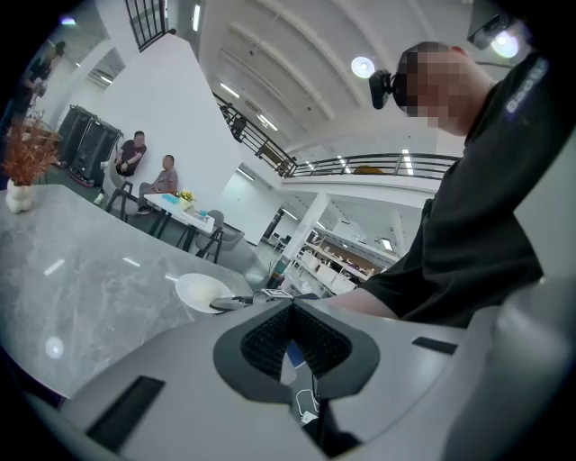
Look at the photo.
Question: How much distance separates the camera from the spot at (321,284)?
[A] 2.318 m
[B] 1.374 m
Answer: [A]

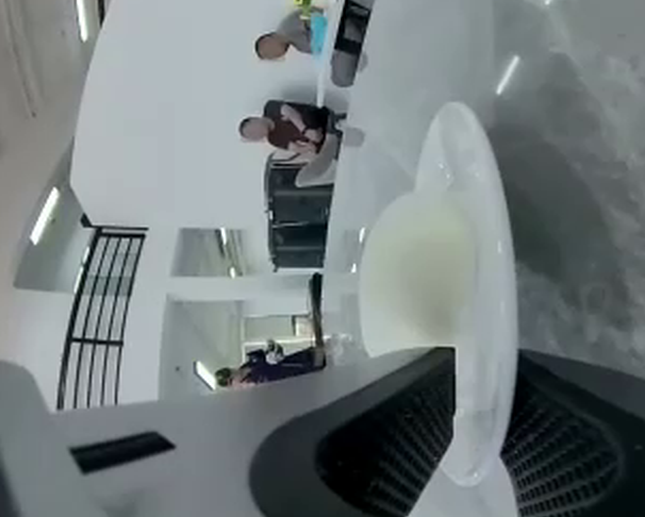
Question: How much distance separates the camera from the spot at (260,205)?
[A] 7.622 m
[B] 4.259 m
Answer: [B]

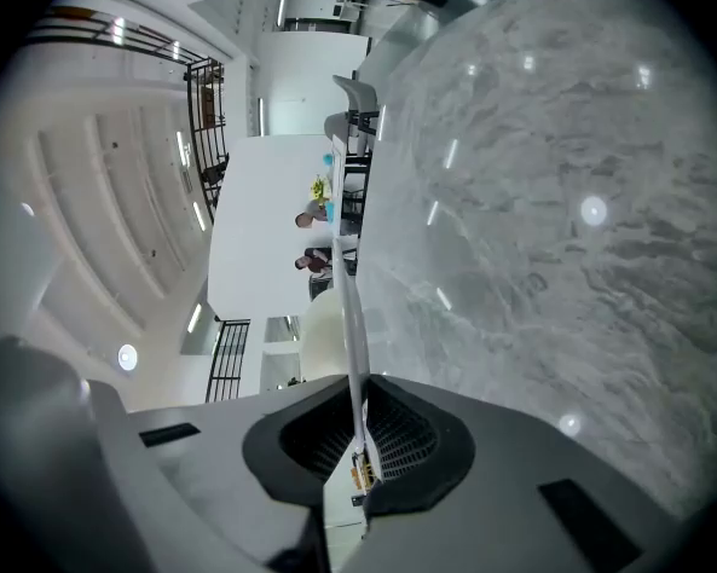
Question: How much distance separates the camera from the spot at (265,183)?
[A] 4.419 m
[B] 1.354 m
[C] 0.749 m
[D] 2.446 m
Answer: [D]

